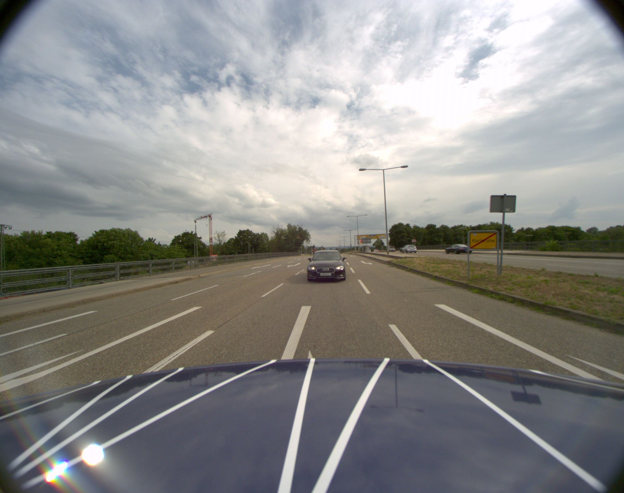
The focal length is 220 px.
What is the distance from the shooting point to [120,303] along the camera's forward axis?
8098 millimetres

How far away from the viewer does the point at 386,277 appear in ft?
36.8

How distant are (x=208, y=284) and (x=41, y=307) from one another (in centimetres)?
550

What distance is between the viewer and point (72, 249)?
62.4 m

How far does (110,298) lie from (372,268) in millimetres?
13929

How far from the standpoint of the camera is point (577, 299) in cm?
511

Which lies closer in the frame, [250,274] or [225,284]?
[225,284]

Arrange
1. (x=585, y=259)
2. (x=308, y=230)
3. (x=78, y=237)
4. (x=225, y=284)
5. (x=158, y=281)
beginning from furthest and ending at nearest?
(x=78, y=237) → (x=308, y=230) → (x=585, y=259) → (x=158, y=281) → (x=225, y=284)

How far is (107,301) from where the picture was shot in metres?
8.50

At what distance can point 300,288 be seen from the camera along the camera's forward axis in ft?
29.8

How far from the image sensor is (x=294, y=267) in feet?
64.0

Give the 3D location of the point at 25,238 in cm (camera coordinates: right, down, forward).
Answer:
(-7328, -271, 5583)

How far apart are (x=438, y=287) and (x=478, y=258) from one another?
13.8 m

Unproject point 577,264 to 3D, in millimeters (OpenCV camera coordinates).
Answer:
(14644, 885, 12156)

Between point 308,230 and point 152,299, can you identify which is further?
point 308,230

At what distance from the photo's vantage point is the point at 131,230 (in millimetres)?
67961

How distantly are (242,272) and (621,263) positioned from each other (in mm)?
24102

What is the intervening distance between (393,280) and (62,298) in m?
13.7

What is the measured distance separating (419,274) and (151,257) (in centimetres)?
7653

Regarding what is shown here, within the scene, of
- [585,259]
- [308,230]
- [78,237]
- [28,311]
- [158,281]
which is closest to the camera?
[28,311]

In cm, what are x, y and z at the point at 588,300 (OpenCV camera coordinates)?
(625, 118, 498)

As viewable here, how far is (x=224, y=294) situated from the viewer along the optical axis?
868 cm

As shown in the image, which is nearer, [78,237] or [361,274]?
[361,274]
